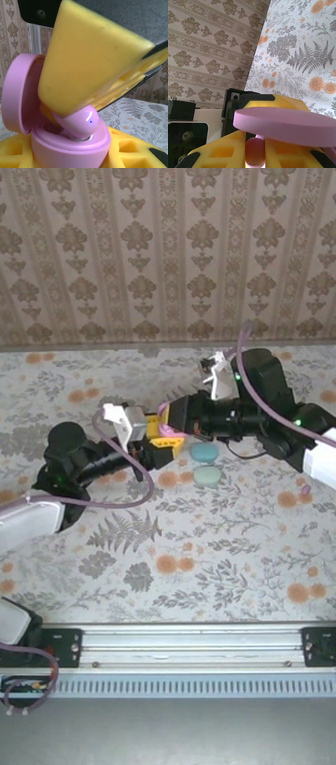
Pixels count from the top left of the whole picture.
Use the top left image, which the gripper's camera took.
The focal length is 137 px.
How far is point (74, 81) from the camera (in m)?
0.04
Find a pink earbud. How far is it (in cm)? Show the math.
Pixel: (78, 124)
Edge pixels: (63, 127), (99, 120)
Size in pixels = sqrt((99 - 63)**2 + (127 - 120)**2) = 37 px
True size ~ 1.5 cm
Distance from the camera = focal length * true size / size in pixels = 137 * 1.5 / 37 = 5.6 cm
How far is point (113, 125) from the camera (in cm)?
46.9
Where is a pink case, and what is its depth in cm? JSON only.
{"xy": [70, 145], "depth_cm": 5.2}
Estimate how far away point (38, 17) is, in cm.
12.3
